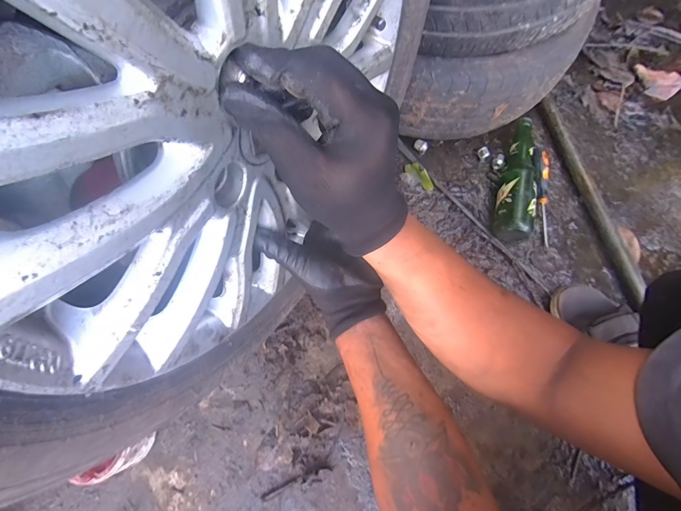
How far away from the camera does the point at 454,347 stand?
10.87 inches

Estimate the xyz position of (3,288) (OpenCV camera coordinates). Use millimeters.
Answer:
(-135, 13, 136)

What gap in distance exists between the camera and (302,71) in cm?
18.3

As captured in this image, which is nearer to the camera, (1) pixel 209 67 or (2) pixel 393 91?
(1) pixel 209 67

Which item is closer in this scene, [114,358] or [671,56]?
[114,358]

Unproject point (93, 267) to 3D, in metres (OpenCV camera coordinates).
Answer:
(-0.120, 0.006, 0.165)

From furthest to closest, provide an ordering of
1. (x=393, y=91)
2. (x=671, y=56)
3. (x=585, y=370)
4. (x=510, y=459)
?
(x=671, y=56) > (x=510, y=459) > (x=393, y=91) > (x=585, y=370)

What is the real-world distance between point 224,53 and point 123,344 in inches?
7.09

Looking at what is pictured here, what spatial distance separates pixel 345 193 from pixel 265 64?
0.272ft

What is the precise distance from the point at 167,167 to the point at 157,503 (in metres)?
0.58

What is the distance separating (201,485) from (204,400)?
0.408ft

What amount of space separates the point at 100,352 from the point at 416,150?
62.7cm

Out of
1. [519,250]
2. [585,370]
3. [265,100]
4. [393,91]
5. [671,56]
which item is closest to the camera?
[265,100]

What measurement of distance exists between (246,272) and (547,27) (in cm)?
56.0

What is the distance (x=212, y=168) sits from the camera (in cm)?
21.4

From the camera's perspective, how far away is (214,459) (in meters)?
0.55

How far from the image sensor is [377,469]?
277 mm

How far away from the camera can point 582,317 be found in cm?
55.3

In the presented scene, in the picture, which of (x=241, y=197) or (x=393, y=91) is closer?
(x=241, y=197)

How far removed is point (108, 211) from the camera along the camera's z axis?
167 millimetres

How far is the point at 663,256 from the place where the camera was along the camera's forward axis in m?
0.62

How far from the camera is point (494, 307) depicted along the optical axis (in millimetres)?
272

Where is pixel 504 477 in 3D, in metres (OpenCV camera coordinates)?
(0.254, 0.344, 0.527)
